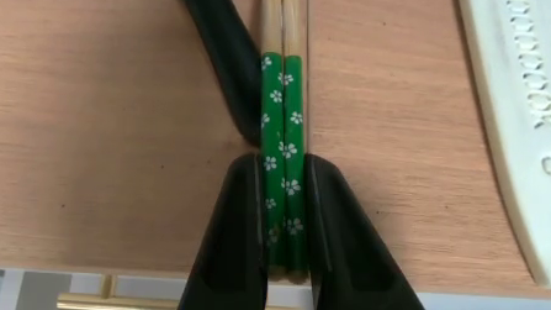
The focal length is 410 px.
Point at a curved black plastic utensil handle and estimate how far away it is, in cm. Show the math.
Location: (217, 42)
Endpoints: (205, 51), (246, 31)
Size in pixels = √((246 − 205)² + (51 − 31)²) = 46 px
True size ≈ 1.9 cm
Depth = focal length × true size / size in pixels = 410 × 1.9 / 46 = 16.9 cm
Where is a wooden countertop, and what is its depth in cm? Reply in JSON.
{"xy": [81, 168], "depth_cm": 15.2}
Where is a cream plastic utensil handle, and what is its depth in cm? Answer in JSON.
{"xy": [544, 117], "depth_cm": 17.5}
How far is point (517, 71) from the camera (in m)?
0.182
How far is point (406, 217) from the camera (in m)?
0.161
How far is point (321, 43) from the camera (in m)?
0.188
